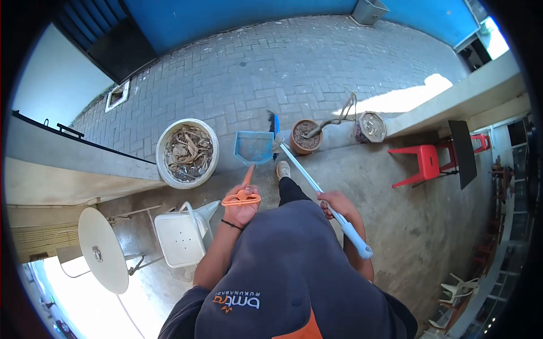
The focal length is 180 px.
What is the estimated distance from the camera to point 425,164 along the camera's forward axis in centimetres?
106.9

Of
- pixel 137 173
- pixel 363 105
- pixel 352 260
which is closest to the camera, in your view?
pixel 352 260

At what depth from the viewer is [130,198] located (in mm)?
1380

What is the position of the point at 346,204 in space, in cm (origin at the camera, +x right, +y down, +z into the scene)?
(19.7, 8.3, 42.6)

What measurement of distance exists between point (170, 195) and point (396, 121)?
2.103 meters

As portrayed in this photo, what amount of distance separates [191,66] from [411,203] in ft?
9.929

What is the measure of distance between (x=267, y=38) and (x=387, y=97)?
1.836 m

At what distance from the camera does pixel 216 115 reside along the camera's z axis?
1.612 m

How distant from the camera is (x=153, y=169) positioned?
1017 mm

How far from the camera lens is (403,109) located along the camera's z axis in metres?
1.770

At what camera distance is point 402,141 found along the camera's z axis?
150.1cm

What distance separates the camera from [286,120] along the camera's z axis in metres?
1.673

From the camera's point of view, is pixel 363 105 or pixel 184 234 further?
pixel 363 105

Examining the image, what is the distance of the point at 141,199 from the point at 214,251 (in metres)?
1.489

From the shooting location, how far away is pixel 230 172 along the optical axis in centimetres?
150.5

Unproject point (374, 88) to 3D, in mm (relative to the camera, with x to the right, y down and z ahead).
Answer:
(1405, -1157, 1890)

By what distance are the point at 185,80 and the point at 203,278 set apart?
1.990 metres

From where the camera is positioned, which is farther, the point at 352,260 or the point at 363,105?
the point at 363,105

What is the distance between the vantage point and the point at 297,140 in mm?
1325

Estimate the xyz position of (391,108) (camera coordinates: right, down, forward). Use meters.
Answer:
(1.576, -0.850, 1.794)

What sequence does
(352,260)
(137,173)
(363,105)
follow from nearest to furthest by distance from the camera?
1. (352,260)
2. (137,173)
3. (363,105)

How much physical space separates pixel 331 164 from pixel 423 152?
0.894 metres
